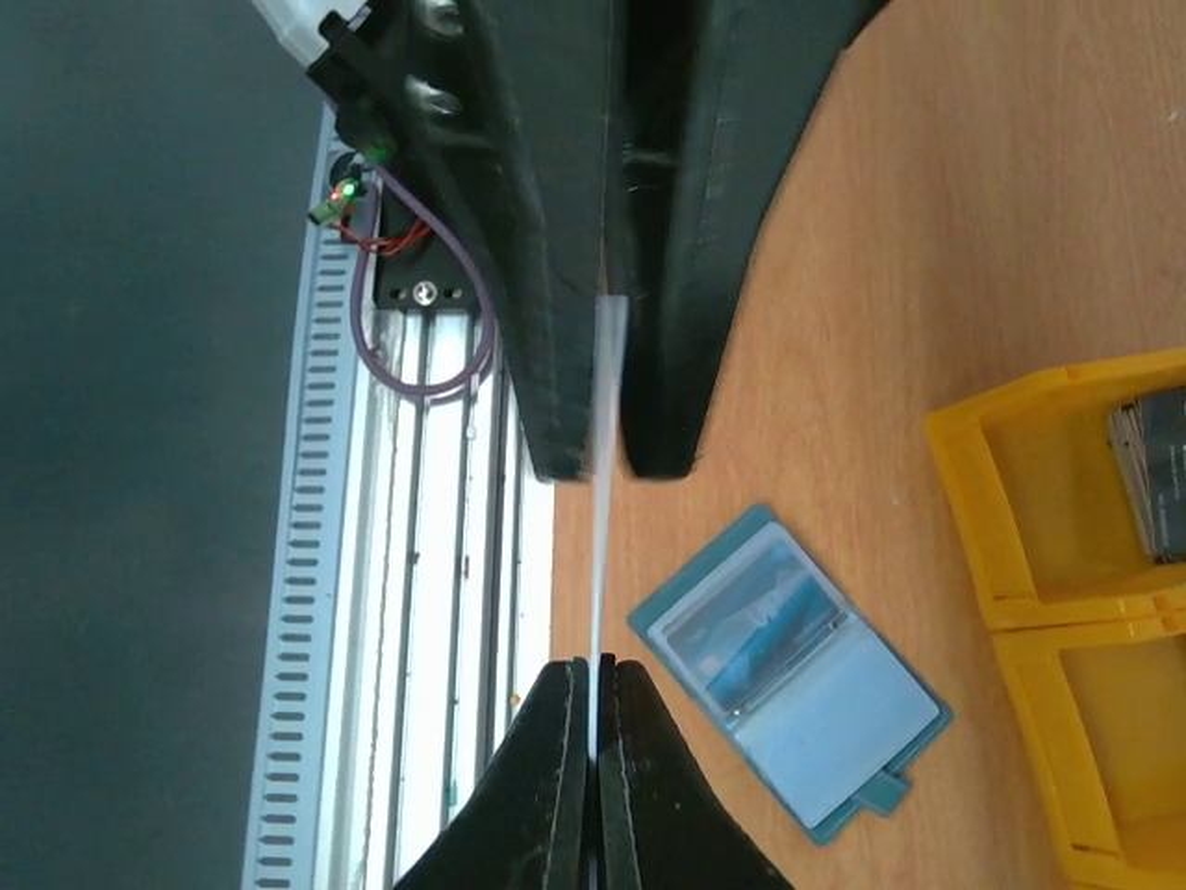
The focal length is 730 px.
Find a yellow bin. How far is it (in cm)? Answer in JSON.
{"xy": [1023, 455], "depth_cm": 42.0}
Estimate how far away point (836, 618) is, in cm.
40.7
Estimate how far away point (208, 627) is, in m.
0.433
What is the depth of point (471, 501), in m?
0.442
